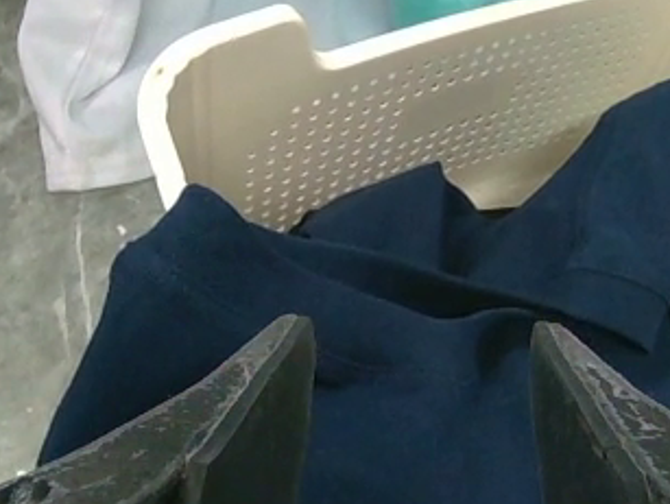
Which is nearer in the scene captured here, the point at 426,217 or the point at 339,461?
the point at 339,461

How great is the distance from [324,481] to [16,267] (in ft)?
1.015

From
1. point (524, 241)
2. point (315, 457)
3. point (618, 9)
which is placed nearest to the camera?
point (315, 457)

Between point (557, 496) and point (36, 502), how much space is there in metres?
0.072

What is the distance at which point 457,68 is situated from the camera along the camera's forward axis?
41.7cm

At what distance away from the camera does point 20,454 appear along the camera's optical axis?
42.4cm

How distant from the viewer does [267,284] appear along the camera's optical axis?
236mm

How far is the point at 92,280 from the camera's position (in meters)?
0.478

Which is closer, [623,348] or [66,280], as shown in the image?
[623,348]

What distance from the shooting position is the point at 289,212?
44.3 cm

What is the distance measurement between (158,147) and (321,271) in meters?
0.070

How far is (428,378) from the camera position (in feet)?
0.834

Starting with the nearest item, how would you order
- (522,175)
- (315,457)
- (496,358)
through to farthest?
(315,457)
(496,358)
(522,175)

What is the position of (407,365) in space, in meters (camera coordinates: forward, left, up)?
(0.252, -0.022, -0.033)

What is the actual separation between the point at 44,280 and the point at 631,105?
0.318m

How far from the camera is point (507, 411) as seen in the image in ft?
0.950

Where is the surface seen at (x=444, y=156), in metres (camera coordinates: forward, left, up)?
(0.485, -0.063, 0.055)

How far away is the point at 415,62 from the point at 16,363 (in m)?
0.249

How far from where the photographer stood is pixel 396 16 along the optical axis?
55.2cm

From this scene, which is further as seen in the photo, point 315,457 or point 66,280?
point 66,280

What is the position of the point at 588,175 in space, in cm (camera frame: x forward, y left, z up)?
(37.8, -11.5, 3.5)

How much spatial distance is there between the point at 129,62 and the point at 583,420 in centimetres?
47.5

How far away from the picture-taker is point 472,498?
0.796 ft
